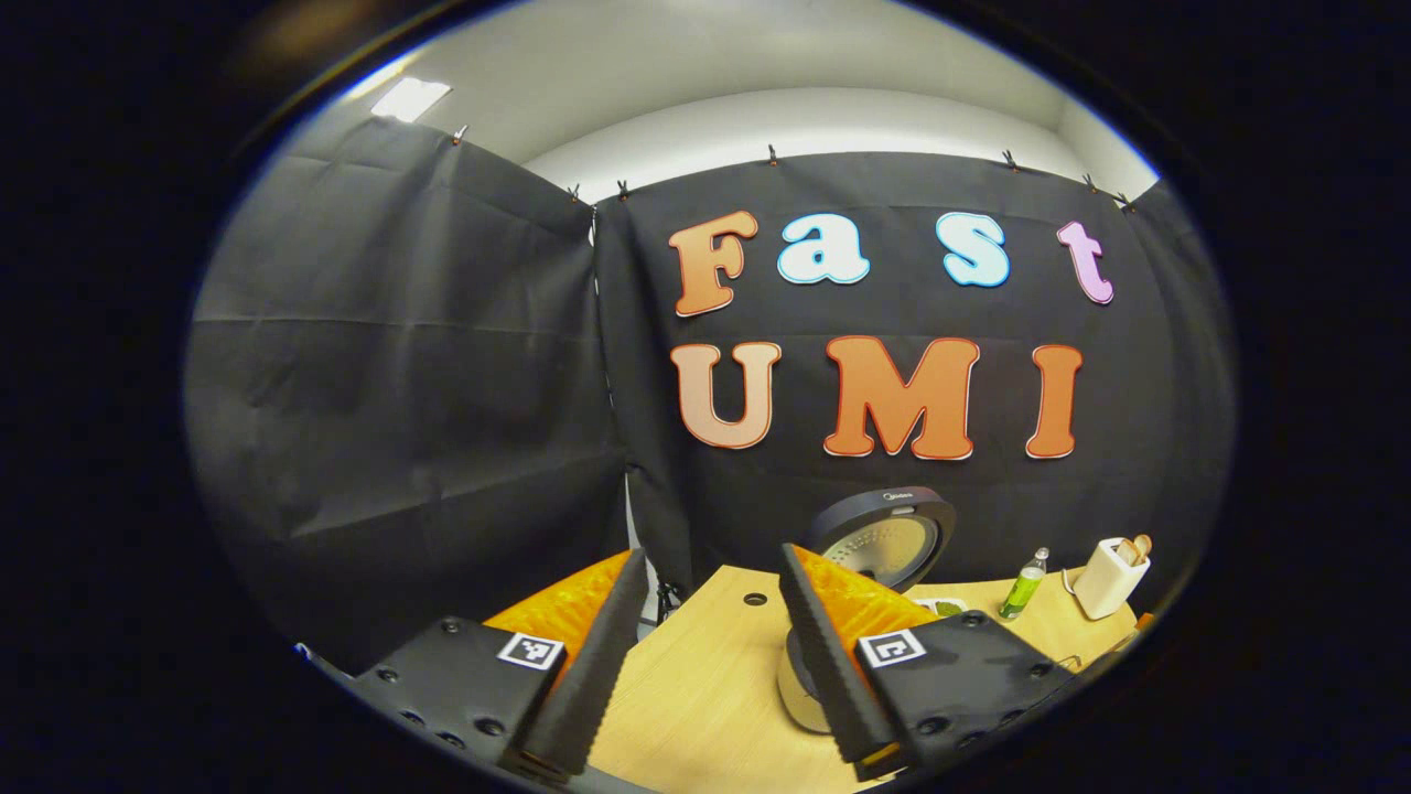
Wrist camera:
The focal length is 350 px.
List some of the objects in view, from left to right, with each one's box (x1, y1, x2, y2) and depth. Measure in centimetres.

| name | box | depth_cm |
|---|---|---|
| orange letter | [668, 211, 758, 316] | 93.9 |
| orange letter | [670, 342, 782, 449] | 99.0 |
| light blue letter | [777, 214, 870, 283] | 78.7 |
| orange letter | [823, 336, 979, 460] | 75.6 |
| light blue letter | [936, 213, 1010, 287] | 60.0 |

